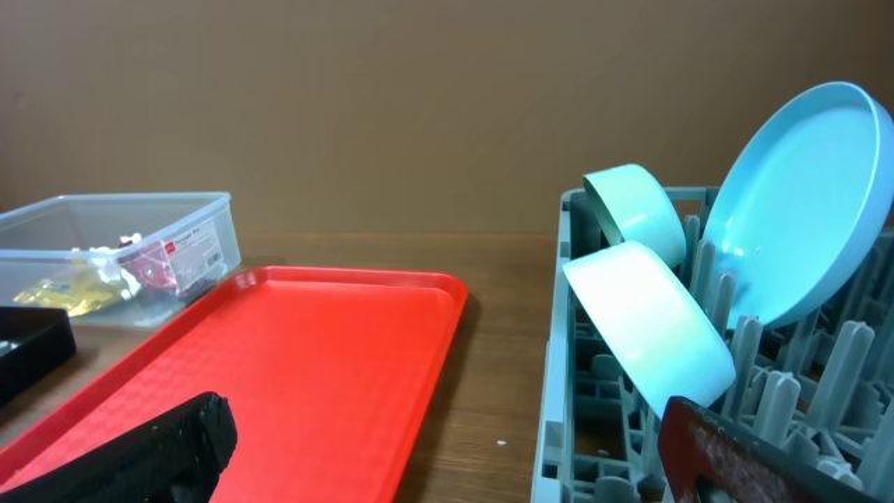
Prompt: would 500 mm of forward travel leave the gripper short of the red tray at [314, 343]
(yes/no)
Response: no

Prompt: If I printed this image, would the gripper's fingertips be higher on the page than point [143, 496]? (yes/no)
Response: yes

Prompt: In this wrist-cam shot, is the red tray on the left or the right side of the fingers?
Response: left

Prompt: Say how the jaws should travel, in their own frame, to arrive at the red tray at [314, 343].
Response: left 125 mm, down 191 mm, forward 287 mm

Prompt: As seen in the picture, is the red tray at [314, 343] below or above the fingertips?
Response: above

